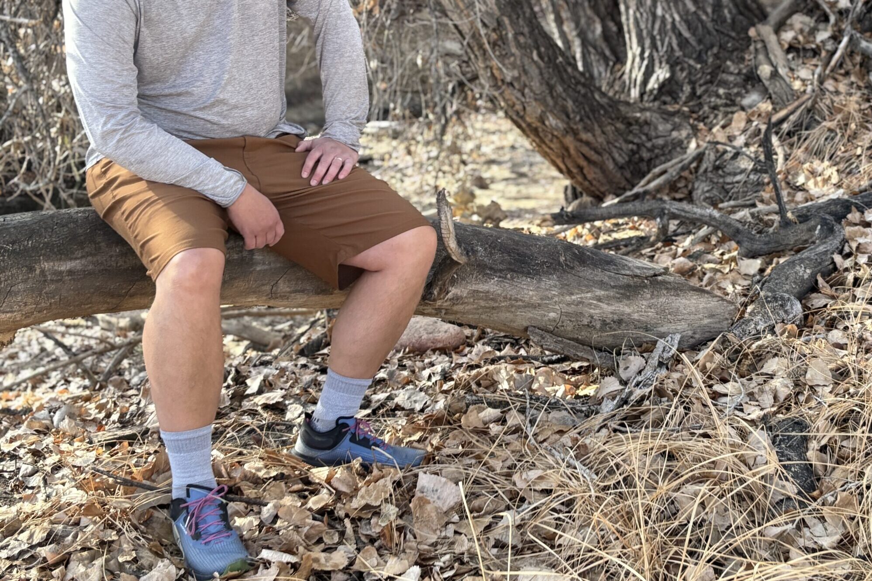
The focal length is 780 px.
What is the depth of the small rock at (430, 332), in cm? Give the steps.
Opposite edges: (398, 340), (465, 340)
True size ≈ 30.3 cm
Apparent size = 465 - 398 = 67 px
Depth = focal length * true size / apparent size = 780 * 30.3 / 67 = 352.7 cm
